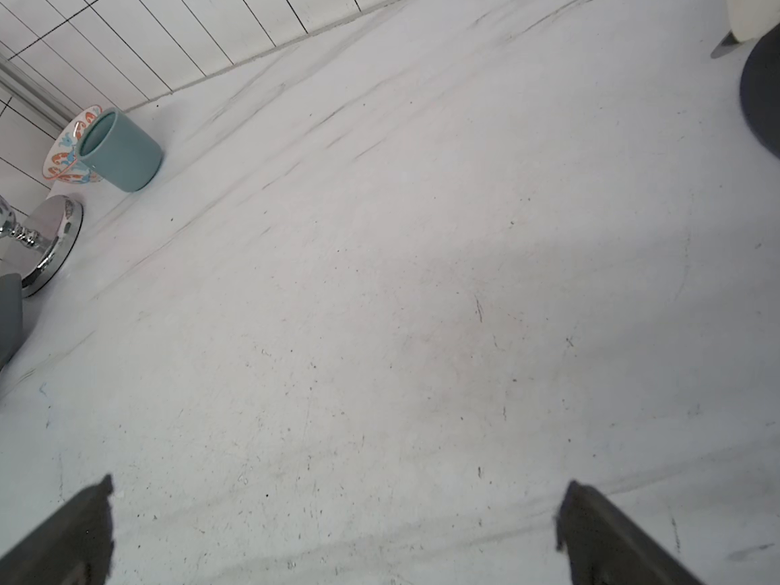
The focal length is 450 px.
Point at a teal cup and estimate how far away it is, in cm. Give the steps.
Position in the image: (120, 153)
Endpoints: (89, 126), (151, 179)
Apparent size = sqrt((151 - 89)^2 + (179 - 126)^2) = 82 px
True size ≈ 9.9 cm
Depth = focal length * true size / apparent size = 450 * 9.9 / 82 = 54.3 cm
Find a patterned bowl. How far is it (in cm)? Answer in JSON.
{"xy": [61, 170], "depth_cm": 65.2}
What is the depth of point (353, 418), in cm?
29.0
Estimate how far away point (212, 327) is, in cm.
39.5
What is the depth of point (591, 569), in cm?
8.5
